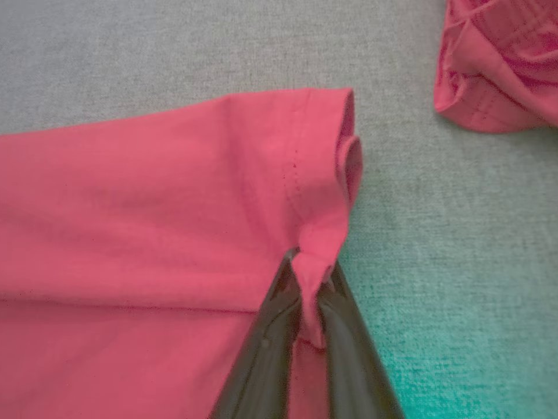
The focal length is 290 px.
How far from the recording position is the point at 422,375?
82 millimetres

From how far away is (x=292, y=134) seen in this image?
0.320ft

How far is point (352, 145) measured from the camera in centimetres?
9.5

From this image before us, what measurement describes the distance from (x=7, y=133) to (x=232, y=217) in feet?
0.422

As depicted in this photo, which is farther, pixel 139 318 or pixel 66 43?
pixel 66 43

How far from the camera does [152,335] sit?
0.323 ft

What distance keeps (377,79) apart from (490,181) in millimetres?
66

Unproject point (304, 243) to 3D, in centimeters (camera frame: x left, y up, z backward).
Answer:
(-0.8, -1.1, -9.3)

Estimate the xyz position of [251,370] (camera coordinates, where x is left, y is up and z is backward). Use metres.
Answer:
(0.006, -0.033, -0.057)

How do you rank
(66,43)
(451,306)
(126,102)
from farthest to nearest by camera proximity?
(66,43), (126,102), (451,306)

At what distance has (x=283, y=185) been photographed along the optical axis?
0.306ft

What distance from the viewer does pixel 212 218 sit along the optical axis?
107 mm

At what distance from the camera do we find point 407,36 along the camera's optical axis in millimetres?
141

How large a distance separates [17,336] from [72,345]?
0.023 m

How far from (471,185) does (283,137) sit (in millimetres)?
73

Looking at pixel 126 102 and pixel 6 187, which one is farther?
pixel 126 102

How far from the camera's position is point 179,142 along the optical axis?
118 mm

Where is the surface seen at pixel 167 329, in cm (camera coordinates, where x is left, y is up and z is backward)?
(3.8, -4.1, -9.9)

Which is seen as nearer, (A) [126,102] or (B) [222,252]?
(B) [222,252]

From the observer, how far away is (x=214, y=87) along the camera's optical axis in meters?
0.141

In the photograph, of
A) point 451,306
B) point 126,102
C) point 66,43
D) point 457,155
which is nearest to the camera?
point 451,306

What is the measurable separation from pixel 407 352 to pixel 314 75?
0.122 meters

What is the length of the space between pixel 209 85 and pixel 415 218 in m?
0.110
